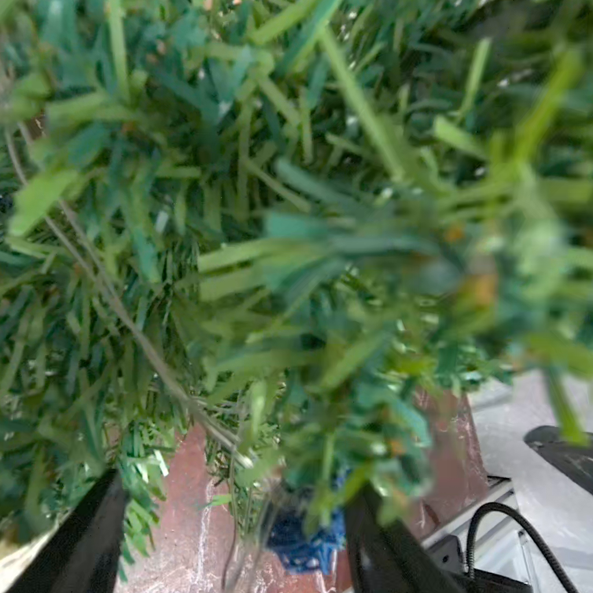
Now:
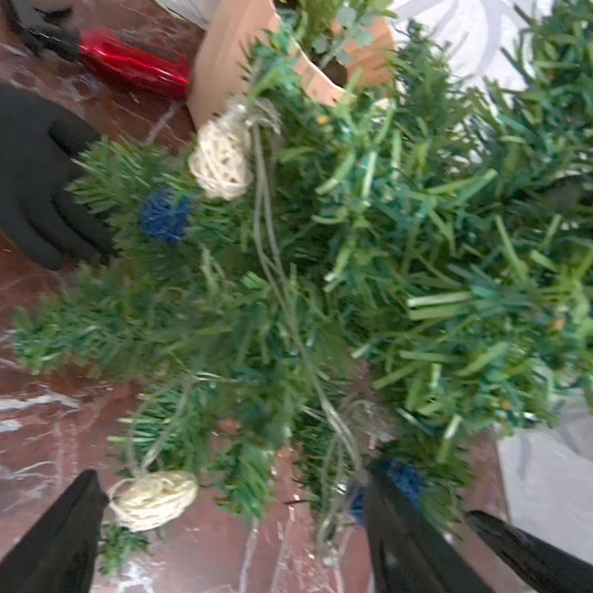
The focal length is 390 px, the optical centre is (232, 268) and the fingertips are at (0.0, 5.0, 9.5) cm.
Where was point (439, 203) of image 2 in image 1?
[277, 64]
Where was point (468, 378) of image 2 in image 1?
[330, 397]
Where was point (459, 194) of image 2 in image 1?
[302, 33]
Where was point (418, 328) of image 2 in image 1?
[244, 303]
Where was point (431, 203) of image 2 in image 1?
[263, 65]
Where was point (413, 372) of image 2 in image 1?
[246, 386]
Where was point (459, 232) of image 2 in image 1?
[320, 115]
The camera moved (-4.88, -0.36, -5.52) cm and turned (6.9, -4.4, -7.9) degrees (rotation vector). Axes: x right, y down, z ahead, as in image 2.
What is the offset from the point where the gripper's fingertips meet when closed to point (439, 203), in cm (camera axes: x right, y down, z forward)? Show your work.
Same point in image 1: (277, 64)
Lens distortion: small
Corrected for the turn = (277, 64) rotated by (-6.9, 4.4, 7.9) degrees = (328, 128)
Parallax in x = 328 − 439 = -111 px
Pixels from centre = 328 − 232 = 96 px
Depth = (focal length × move right − pixels from centre × move ahead) ÷ parallax = (390 × (-4.88) − 96 × (-5.52)) ÷ (-111) = (-1903.2 − (-529.92)) ÷ (-111) = -1373.28 ÷ (-111) = 12.4 cm
Right of the camera ≈ 6.6 cm
Down from the camera ≈ -1.9 cm
Offset = (right, down, depth) − fingertips = (6.6, -1.9, 12.4) − (0.0, 5.0, 9.5) = (6.6, -6.9, 2.9) cm
Between the fingers? no
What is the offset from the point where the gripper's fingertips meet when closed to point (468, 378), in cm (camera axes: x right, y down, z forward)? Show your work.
Same point in image 1: (330, 397)
Lens distortion: small
Corrected for the turn = (330, 397) rotated by (-6.9, 4.4, 7.9) degrees = (345, 471)
Parallax in x = 345 − 468 = -123 px
Pixels from centre = 345 − 232 = 113 px
Depth = (focal length × move right − pixels from centre × move ahead) ÷ parallax = (390 × (-4.88) − 113 × (-5.52)) ÷ (-123) = (-1903.2 − (-623.76)) ÷ (-123) = -1279.44 ÷ (-123) = 10.4 cm
Right of the camera = (x − centre x) × depth ÷ focal length = (468 − 232) × 10.4 ÷ 390 = 6.3 cm
Down from the camera = (y − centre y) × depth ÷ focal length = (378 − 268) × 10.4 ÷ 390 = 2.9 cm
Offset = (right, down, depth) − fingertips = (6.3, 2.9, 10.4) − (0.0, 5.0, 9.5) = (6.3, -2.1, 0.9) cm
Between the fingers? no
